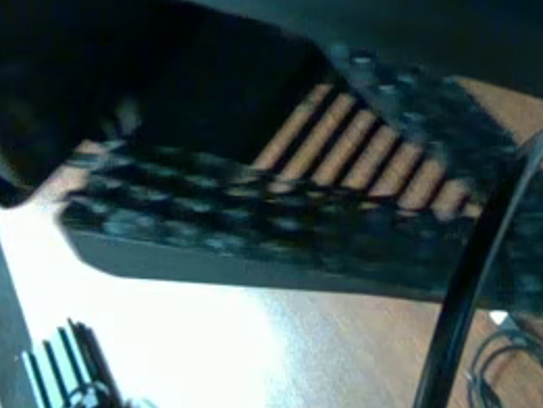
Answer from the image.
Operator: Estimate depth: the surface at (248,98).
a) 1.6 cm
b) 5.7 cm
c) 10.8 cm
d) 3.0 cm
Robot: c
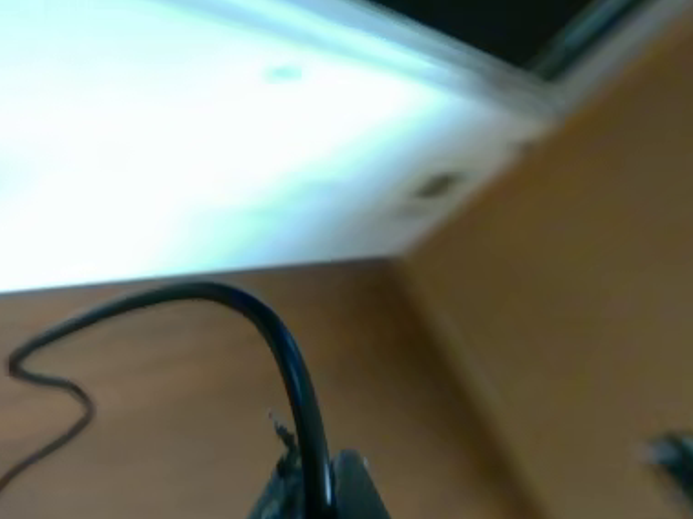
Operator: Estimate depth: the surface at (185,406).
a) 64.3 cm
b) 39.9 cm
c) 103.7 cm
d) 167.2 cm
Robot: a
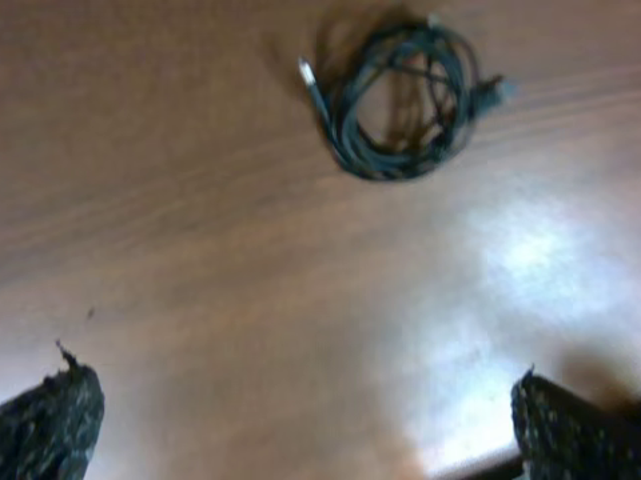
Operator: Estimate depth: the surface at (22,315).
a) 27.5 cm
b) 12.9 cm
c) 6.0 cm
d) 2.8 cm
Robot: a
